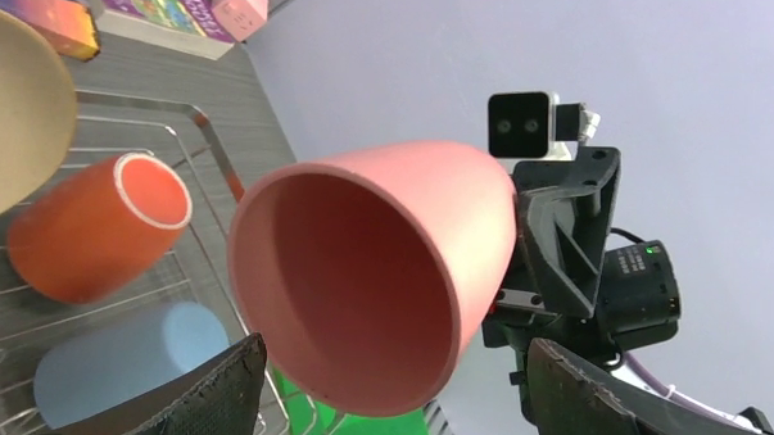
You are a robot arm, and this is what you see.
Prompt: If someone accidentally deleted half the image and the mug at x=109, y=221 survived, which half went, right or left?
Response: right

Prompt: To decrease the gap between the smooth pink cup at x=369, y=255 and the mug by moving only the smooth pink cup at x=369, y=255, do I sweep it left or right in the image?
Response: left

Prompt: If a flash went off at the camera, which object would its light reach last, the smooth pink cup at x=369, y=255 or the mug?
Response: the mug

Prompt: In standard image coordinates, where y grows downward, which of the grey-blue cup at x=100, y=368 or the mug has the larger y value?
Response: the grey-blue cup

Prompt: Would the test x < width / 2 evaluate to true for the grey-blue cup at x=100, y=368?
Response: yes

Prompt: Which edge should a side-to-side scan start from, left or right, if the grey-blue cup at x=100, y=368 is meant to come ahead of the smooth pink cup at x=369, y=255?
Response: left

